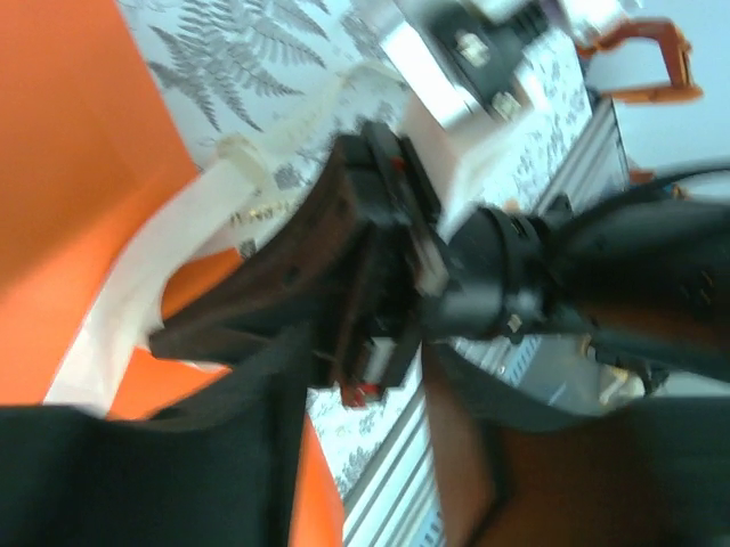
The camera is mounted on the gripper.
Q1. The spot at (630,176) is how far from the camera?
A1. about 0.714 metres

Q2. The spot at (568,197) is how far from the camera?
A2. about 0.563 metres

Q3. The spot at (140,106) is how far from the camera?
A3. about 0.206 metres

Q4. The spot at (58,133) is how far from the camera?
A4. about 0.181 metres

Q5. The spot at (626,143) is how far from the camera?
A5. about 0.681 metres

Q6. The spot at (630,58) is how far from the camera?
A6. about 0.598 metres

